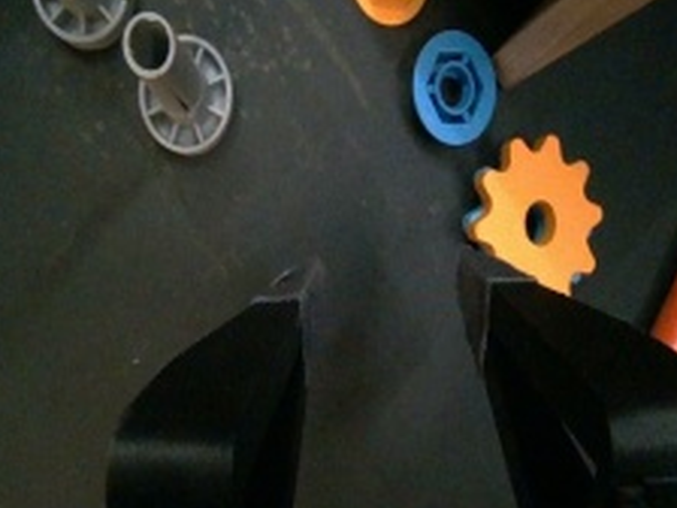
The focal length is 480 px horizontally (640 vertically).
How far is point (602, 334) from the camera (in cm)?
8.9
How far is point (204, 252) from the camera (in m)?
0.17
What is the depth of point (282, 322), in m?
0.10
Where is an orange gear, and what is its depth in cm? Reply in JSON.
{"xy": [536, 216], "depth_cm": 19.1}
